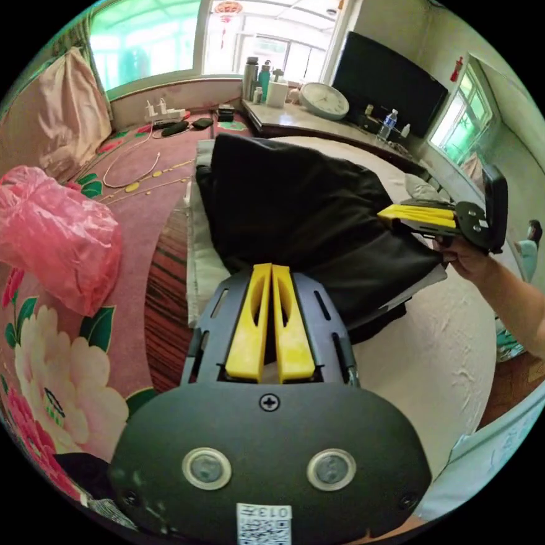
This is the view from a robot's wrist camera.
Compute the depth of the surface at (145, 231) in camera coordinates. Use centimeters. 35.5cm
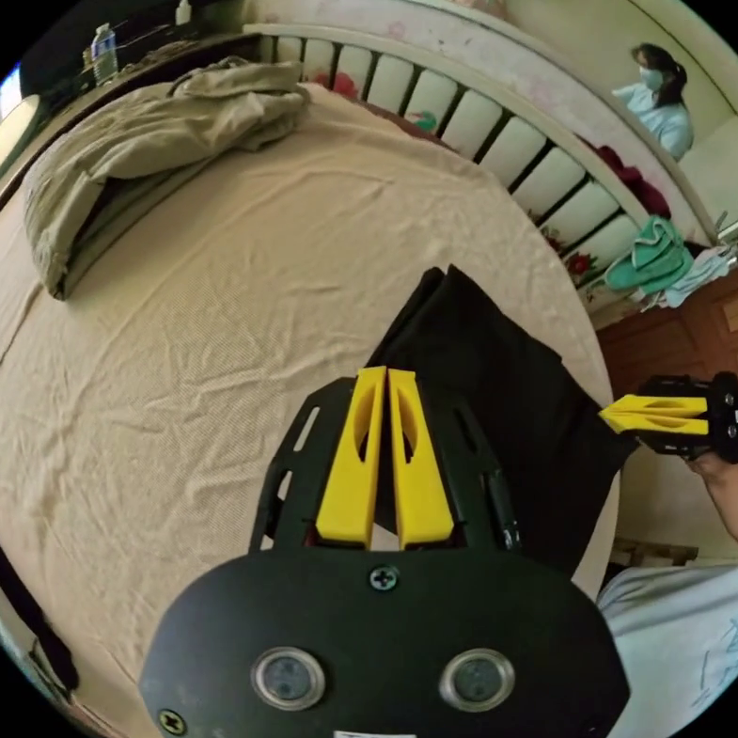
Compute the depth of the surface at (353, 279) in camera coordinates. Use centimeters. 21.8cm
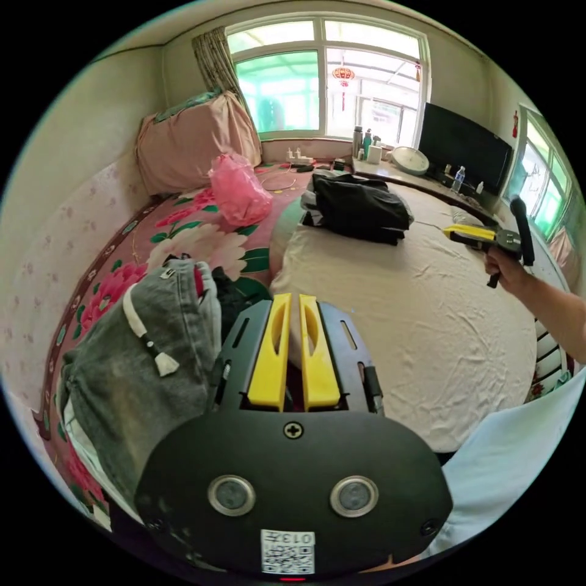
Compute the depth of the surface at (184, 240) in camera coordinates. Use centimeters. 74.6cm
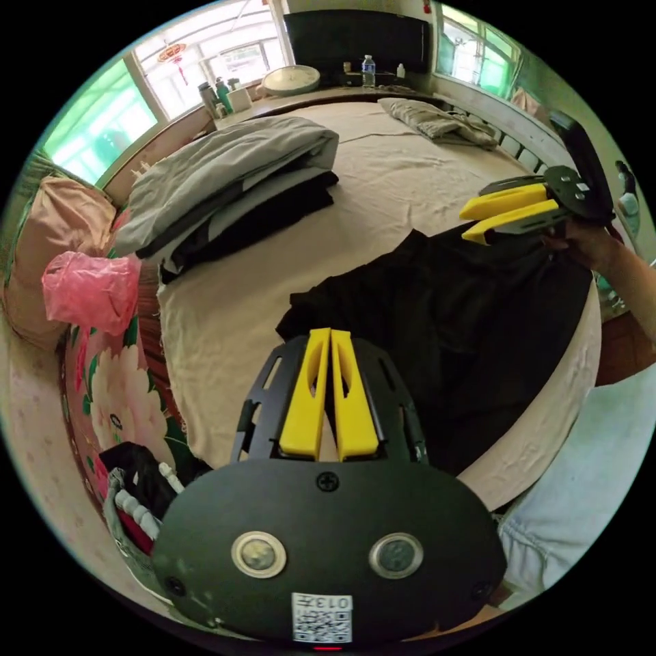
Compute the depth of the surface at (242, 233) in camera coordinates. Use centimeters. 25.0cm
